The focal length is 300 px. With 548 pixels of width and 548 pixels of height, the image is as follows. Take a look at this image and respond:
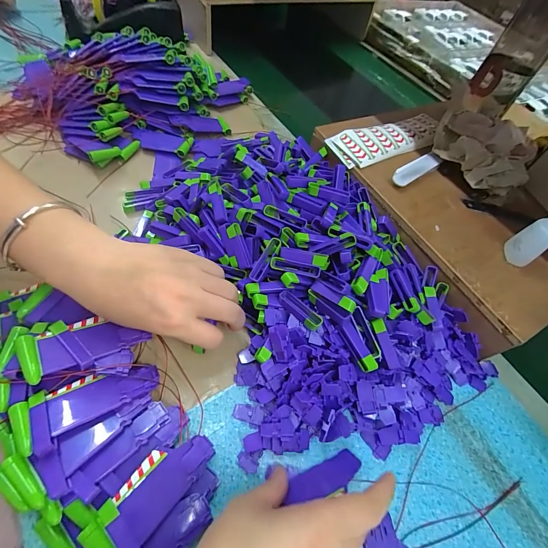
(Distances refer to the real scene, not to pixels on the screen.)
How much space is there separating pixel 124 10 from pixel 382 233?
55.0cm

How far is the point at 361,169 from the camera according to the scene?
1.244 feet

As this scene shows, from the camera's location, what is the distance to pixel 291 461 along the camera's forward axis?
24.9 cm

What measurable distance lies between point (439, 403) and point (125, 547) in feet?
0.908

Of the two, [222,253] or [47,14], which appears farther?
[47,14]

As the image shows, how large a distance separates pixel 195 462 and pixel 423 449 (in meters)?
0.197

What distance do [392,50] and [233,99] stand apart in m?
0.486

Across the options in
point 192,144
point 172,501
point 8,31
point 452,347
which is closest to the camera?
point 172,501

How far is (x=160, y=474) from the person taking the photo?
0.220 m

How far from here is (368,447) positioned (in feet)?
0.866

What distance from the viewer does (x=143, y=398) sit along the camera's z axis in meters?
0.242

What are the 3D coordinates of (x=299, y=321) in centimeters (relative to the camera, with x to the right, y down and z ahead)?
(2.3, 4.3, 27.5)

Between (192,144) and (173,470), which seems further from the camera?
(192,144)

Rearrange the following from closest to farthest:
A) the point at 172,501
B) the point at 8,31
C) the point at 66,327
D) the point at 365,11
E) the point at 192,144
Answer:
the point at 172,501 → the point at 66,327 → the point at 192,144 → the point at 8,31 → the point at 365,11

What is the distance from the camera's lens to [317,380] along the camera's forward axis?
260 mm

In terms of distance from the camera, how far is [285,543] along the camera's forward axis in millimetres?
163

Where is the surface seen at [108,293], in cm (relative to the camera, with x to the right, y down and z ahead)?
(-11.9, 1.4, 21.7)

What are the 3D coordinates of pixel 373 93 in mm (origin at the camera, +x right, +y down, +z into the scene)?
(254, -463, 772)

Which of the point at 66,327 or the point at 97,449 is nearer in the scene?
the point at 97,449

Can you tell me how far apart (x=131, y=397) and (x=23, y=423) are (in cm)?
6.7

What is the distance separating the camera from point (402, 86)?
72.7cm

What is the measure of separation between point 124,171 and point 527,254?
480 millimetres

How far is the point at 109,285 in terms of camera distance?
21.6cm
